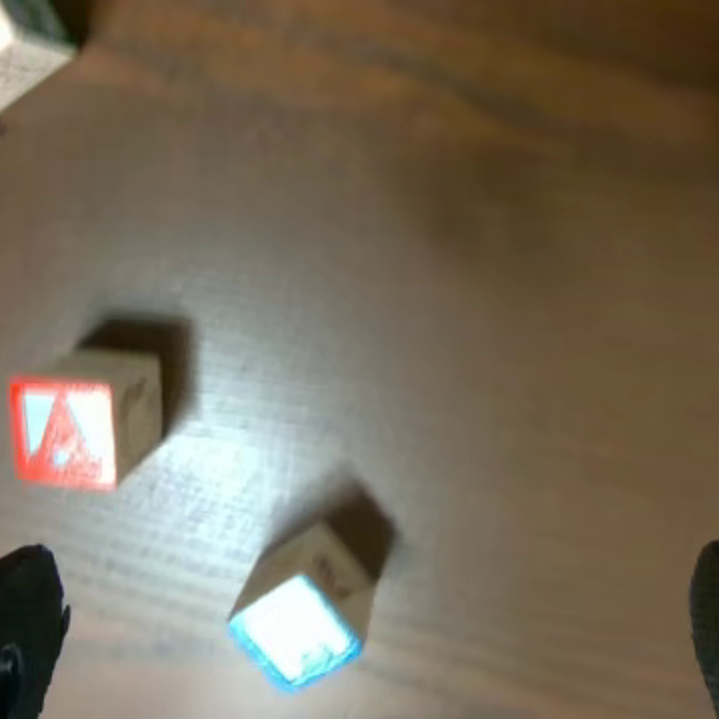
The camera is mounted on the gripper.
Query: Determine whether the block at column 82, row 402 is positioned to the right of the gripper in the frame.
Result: no
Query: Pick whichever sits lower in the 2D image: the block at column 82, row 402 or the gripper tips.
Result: the gripper tips
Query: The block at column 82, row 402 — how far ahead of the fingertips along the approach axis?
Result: 77 mm
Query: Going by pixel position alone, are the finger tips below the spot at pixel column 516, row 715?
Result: no
